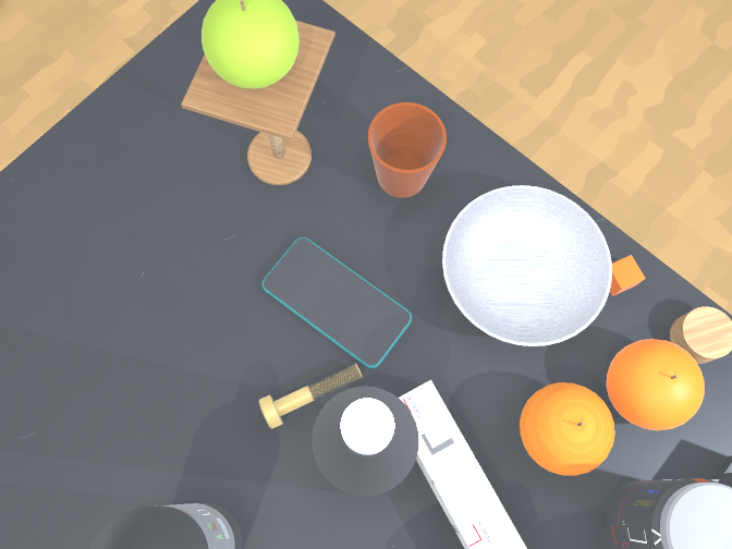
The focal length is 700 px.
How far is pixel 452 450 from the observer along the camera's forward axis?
0.635 metres

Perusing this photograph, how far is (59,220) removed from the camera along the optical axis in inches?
29.13

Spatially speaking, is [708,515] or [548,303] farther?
[548,303]

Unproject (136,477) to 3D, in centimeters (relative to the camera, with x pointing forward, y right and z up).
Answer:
(66.3, -21.9, -19.4)

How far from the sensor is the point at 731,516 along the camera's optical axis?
52.8cm

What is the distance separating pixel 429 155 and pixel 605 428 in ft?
1.040

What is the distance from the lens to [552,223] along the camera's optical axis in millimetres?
725

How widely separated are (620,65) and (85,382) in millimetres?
1456

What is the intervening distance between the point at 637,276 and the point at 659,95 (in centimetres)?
112.4

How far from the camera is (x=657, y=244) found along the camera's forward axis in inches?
60.74

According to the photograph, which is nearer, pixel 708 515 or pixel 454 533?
pixel 708 515

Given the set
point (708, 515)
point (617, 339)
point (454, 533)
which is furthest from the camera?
point (617, 339)

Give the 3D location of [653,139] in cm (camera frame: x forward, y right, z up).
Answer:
(161.9, 66.0, 30.9)

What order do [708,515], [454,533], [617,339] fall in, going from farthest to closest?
[617,339]
[454,533]
[708,515]

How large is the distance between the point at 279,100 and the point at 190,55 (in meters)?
0.268

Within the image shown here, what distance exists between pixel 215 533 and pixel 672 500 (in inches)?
13.86

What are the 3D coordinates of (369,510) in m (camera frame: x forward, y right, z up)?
(0.657, 0.003, -0.222)

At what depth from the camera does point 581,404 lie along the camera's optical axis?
615 mm

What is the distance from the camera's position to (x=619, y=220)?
5.113 feet

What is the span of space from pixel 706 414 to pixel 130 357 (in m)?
0.571

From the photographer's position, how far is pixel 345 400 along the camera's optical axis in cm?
48.2

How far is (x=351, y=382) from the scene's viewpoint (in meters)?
0.693
